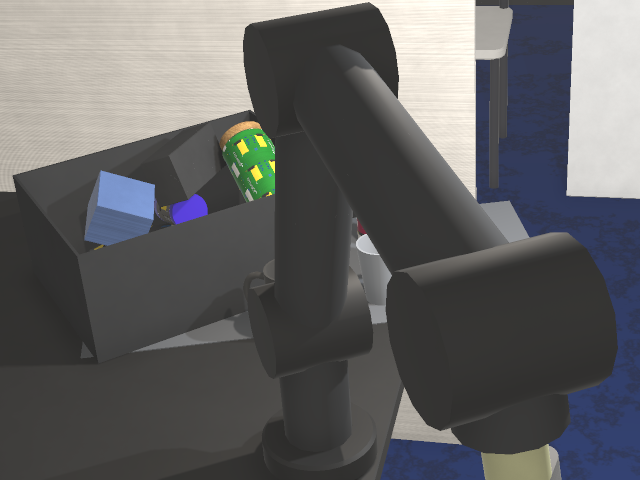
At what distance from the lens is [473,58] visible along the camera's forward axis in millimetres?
2154

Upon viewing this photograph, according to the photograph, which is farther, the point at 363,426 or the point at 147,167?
the point at 147,167

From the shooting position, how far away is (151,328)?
5.326 ft

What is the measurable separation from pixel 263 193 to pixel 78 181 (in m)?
0.303

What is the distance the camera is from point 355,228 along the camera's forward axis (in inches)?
74.33

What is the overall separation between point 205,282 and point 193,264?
0.037 metres

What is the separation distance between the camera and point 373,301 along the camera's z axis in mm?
1683

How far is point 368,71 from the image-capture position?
0.985 meters

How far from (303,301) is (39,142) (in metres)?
1.376

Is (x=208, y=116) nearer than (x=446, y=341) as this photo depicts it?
No

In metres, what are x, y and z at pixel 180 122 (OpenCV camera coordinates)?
(-0.282, -0.238, 2.356)

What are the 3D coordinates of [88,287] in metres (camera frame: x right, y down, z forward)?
(-0.307, 0.063, 1.547)

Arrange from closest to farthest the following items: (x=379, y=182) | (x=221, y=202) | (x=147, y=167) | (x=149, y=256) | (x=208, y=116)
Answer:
(x=379, y=182), (x=149, y=256), (x=147, y=167), (x=221, y=202), (x=208, y=116)

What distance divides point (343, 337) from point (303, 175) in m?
0.242

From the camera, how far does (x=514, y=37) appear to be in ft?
15.928

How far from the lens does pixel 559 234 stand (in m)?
0.755

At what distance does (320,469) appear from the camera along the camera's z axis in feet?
4.373

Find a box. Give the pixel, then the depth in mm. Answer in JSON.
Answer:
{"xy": [119, 209], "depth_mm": 1614}
